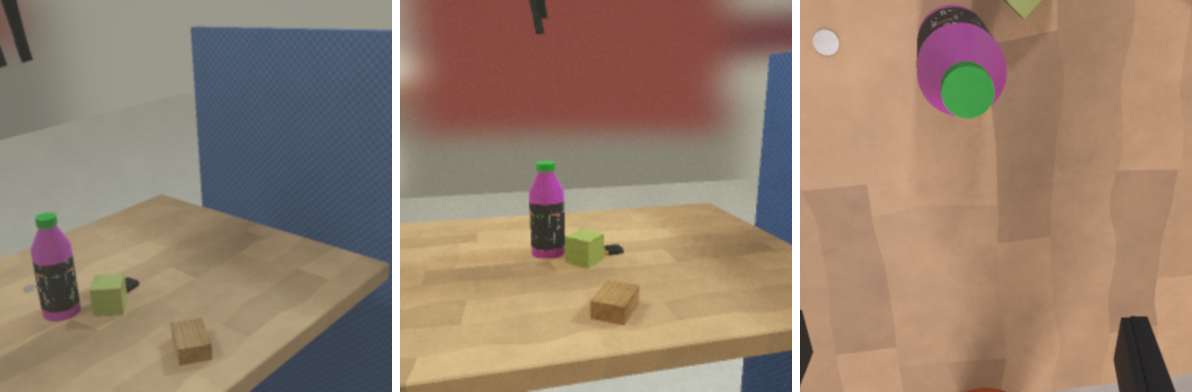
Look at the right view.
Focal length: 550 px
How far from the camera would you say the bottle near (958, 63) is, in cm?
Approximately 31.7cm.
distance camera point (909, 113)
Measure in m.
Approximately 0.473m.
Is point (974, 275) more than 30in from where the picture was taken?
No.
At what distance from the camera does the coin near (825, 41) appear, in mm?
It's roughly 439mm from the lens.
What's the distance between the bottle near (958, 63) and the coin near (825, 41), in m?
That's roughly 0.171m.
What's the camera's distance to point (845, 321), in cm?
Maybe 55.7cm.
